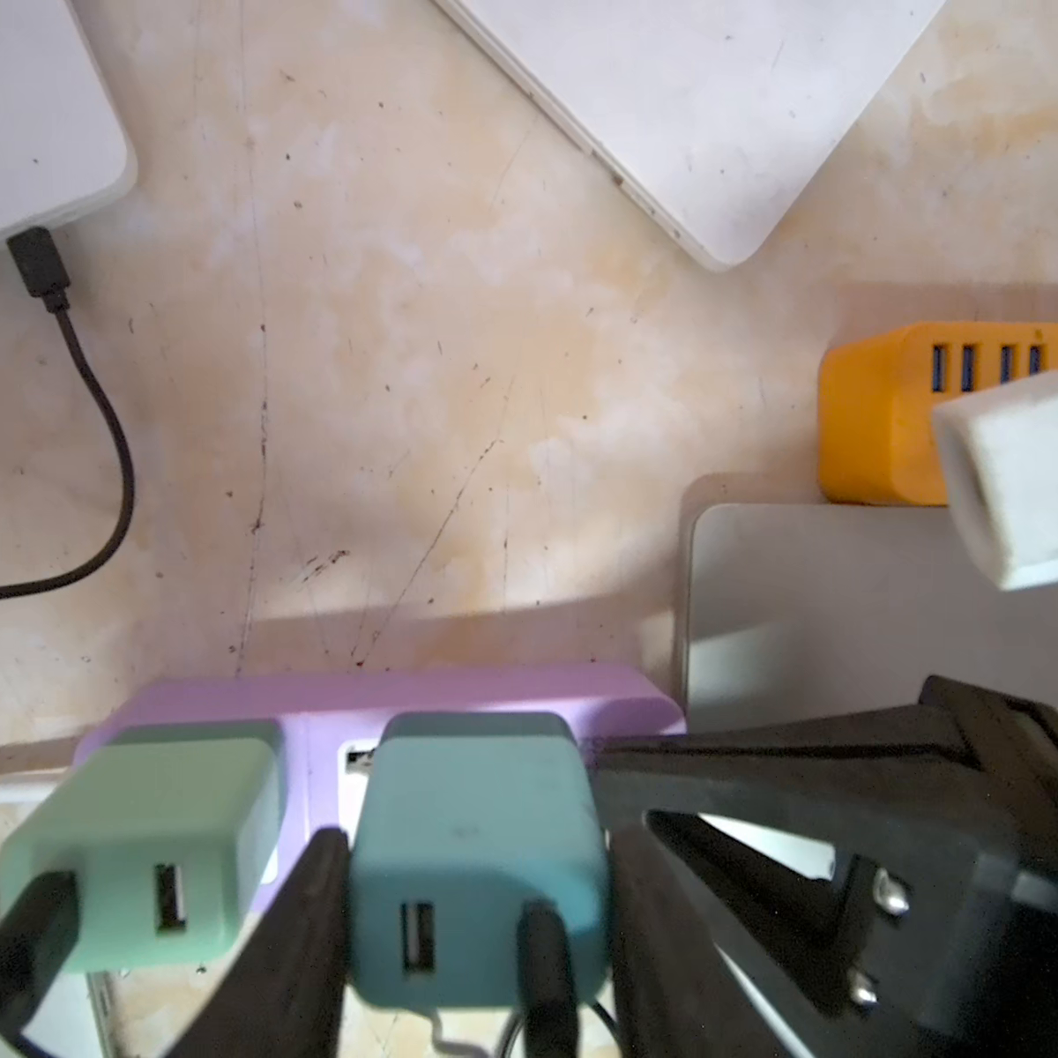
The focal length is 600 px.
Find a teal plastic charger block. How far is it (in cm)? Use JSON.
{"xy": [162, 821], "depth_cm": 10.6}
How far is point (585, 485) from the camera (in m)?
0.19
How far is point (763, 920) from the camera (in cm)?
14.1
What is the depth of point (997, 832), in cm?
10.4
